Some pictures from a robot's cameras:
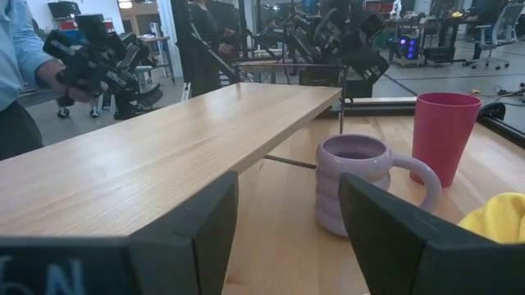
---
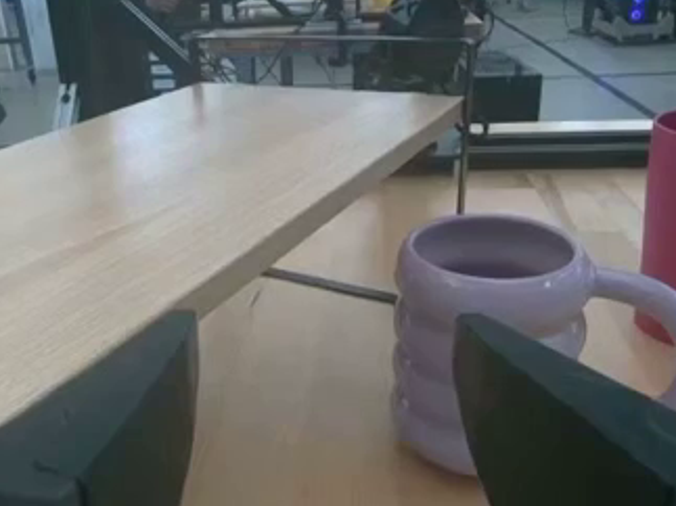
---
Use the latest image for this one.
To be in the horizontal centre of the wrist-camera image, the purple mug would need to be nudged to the left.
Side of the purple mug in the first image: right.
